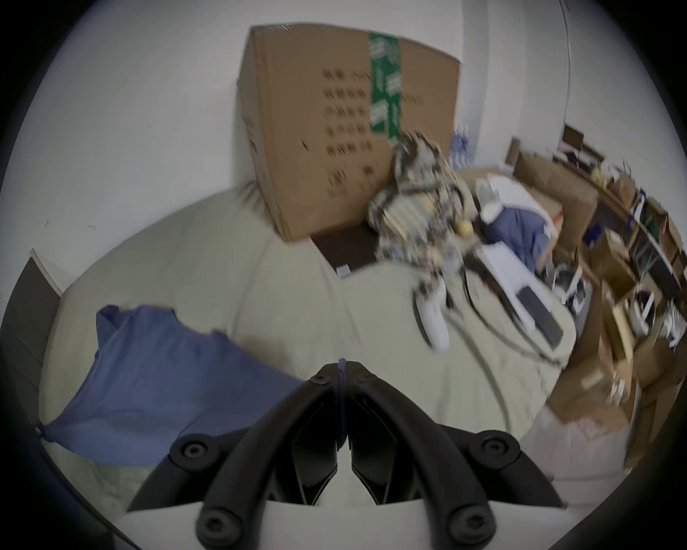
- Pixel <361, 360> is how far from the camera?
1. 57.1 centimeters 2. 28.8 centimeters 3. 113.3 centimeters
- 2.
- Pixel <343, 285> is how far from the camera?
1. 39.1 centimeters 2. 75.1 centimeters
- 1.
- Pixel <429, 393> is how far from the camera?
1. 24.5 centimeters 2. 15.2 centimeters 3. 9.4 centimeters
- 1.
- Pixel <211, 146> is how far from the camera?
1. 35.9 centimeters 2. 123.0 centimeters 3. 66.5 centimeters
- 3.
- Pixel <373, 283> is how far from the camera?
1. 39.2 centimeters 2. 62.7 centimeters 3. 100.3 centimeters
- 1.
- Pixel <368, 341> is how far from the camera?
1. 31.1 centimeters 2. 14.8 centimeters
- 1.
